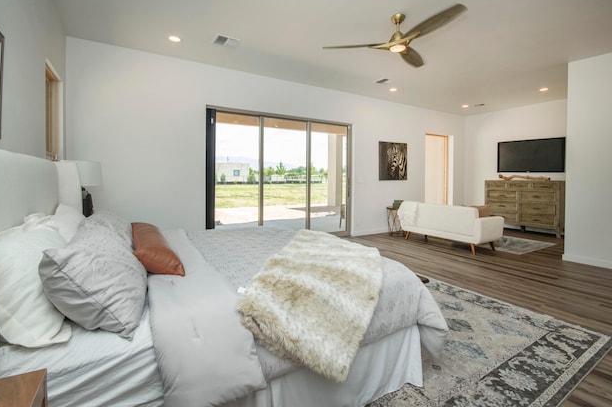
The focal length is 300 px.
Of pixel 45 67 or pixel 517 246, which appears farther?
pixel 517 246

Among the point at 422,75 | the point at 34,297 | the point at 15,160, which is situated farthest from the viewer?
the point at 422,75

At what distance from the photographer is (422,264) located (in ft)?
13.5

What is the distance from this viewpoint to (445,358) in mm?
1973

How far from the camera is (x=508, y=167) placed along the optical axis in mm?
7032

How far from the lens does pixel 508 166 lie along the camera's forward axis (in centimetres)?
703

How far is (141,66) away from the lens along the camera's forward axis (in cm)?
396

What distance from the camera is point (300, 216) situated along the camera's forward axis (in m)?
5.55

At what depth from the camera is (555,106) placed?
6296mm

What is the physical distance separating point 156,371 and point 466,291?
2.98 meters

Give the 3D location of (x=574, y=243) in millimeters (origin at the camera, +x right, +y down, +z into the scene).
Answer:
(3835, 571, 4301)

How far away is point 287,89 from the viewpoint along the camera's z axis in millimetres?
5115

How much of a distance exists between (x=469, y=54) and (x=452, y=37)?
642 mm

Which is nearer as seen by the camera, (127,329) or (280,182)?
(127,329)

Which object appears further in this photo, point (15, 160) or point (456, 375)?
point (456, 375)

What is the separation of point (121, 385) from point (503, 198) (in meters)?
7.68

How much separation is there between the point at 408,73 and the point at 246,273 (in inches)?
167

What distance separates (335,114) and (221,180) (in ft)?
8.18

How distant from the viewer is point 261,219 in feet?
16.6

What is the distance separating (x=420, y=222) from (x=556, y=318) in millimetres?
3046

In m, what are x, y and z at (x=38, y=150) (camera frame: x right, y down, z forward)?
(-2.13, -0.42, 2.43)

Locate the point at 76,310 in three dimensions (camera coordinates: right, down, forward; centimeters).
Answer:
(-82, 38, 109)

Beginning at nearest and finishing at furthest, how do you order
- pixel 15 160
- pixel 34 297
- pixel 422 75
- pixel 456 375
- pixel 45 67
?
pixel 34 297
pixel 15 160
pixel 456 375
pixel 45 67
pixel 422 75
